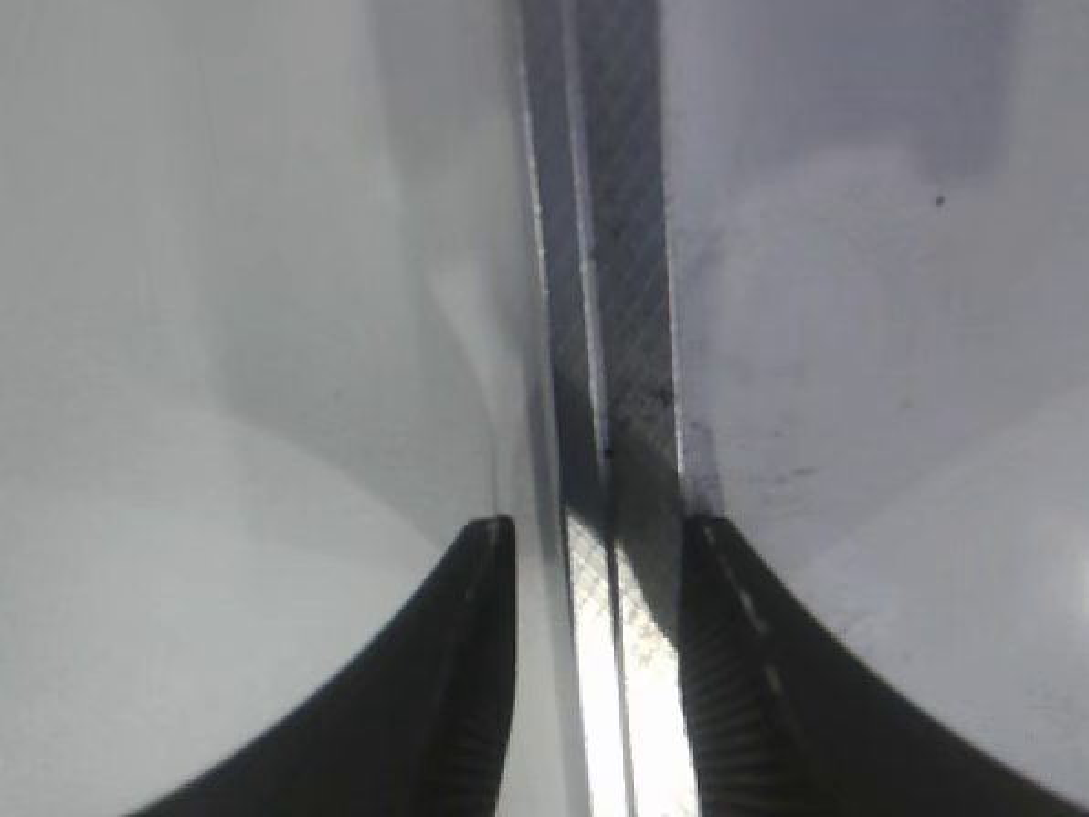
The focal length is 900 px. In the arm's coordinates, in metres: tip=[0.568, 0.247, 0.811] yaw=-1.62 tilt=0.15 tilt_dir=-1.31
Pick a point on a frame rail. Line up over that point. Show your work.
Frame rail: at (613, 306)
Where the gripper would land: (592, 562)
Offset right in the picture ≈ 0.003 m
Offset up in the picture ≈ 0.039 m
Picture right, in the arm's axes = (cos(yaw), sin(yaw)) = (cos(-1.62), sin(-1.62)) = (-0.049, -0.999)
Picture up, in the arm's axes = (-sin(yaw), cos(yaw)) = (0.999, -0.049)
Move = offset right * picture right + offset up * picture up = 0.003 * (-0.049, -0.999) + 0.039 * (0.999, -0.049) = (0.039, -0.005) m
Target = tip + move = (0.568, 0.247) + (0.039, -0.005) = (0.607, 0.242) m
Length of the move = sqrt(0.039^2 + (-0.005)^2) = 0.039 m
Lined up before moving (within 0.02 m)? 0.039 >= 0.02, so no
